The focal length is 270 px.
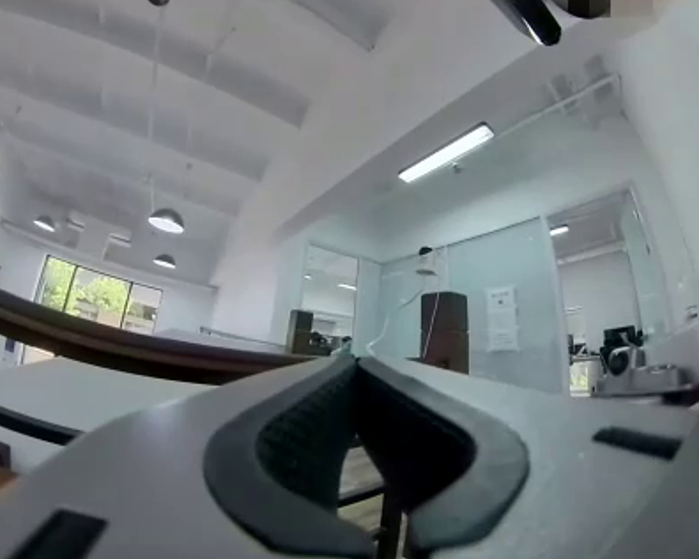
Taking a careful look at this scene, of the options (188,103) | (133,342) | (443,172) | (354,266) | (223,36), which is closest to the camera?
(133,342)

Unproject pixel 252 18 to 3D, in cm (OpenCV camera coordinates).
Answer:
(-96.3, -241.0, 170.3)

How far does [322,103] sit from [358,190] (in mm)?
1506

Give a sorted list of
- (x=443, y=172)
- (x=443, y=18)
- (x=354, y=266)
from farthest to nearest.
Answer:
(x=354, y=266) → (x=443, y=172) → (x=443, y=18)

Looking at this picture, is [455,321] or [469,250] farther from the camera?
[469,250]

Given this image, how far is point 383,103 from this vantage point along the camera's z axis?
1548mm

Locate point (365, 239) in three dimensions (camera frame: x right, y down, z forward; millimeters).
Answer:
(256, -638, 4250)

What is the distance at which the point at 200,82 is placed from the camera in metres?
2.369

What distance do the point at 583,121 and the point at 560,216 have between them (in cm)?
113.9

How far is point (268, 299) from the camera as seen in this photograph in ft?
10.581

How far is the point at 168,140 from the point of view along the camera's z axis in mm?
3324

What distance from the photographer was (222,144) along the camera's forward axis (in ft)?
11.515

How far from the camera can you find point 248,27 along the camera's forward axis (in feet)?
5.905

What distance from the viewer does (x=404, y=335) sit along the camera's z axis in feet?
12.390

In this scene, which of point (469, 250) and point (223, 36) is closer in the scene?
point (223, 36)

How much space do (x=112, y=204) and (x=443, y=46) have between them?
7242 mm

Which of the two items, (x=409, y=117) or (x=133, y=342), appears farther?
(x=409, y=117)

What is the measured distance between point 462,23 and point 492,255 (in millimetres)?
2399

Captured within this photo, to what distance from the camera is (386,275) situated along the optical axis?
423.2 centimetres

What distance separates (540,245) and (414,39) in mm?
2287

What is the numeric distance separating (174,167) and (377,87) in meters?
3.927

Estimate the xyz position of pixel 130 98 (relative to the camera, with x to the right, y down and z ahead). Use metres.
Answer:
(-3.028, -2.297, 2.476)

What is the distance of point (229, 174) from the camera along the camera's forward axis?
13.372 ft
